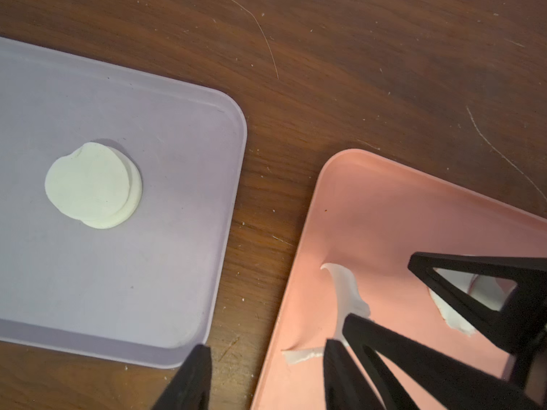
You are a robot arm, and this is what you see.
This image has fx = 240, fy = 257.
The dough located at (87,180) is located 19.2 centimetres from the end effector's fingertips.
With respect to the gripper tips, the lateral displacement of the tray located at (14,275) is 20.0 centimetres to the left.
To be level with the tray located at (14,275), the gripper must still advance 9.4 centimetres.
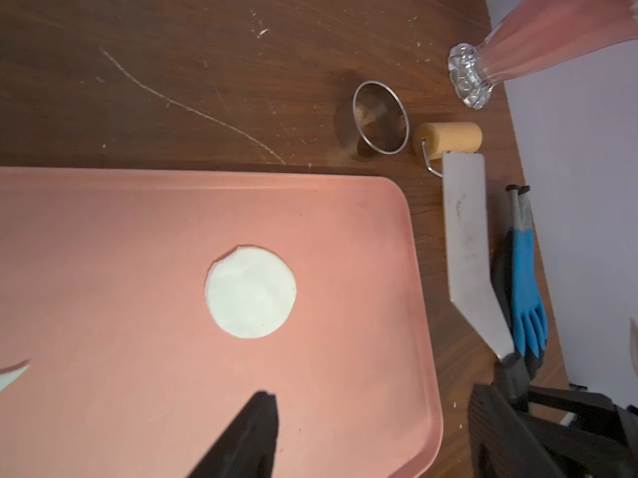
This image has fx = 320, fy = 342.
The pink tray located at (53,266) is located 19.7 centimetres from the end effector's fingertips.
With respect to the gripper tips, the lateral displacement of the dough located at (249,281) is 8.2 centimetres to the left.
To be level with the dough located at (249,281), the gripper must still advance 13.5 centimetres.
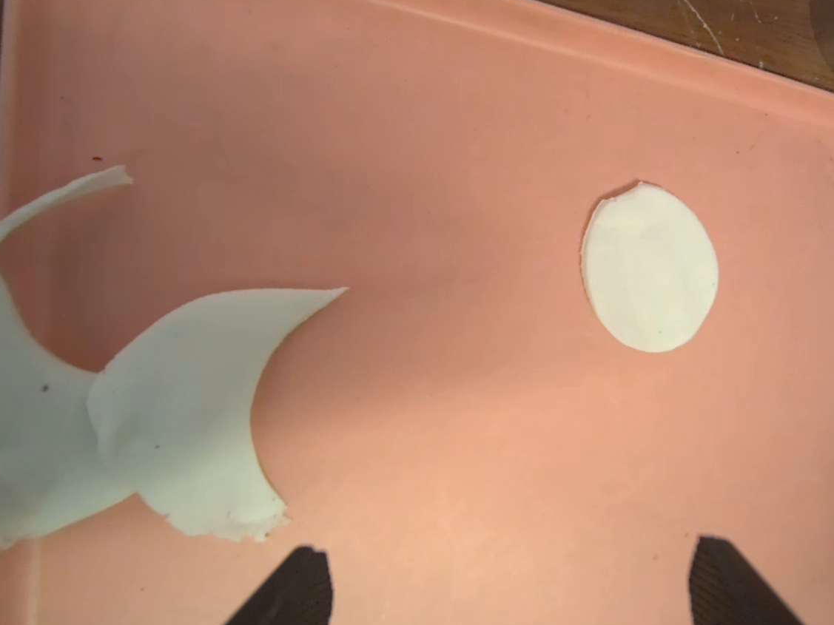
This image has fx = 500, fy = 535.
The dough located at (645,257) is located 14.5 centimetres from the end effector's fingertips.
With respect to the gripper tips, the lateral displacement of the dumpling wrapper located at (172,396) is 8.8 centimetres to the left.
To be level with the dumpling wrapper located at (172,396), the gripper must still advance 4.7 centimetres.
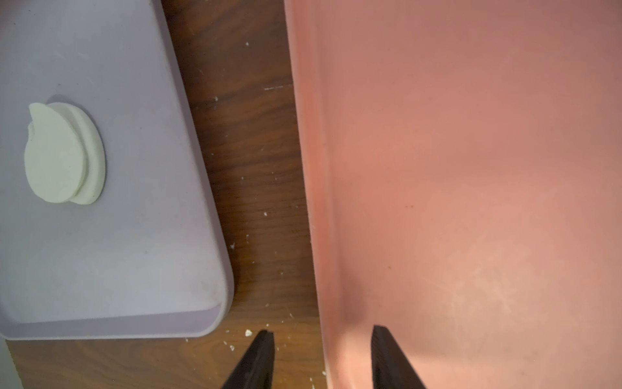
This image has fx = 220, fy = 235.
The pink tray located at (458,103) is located 10.5 centimetres from the end effector's fingertips.
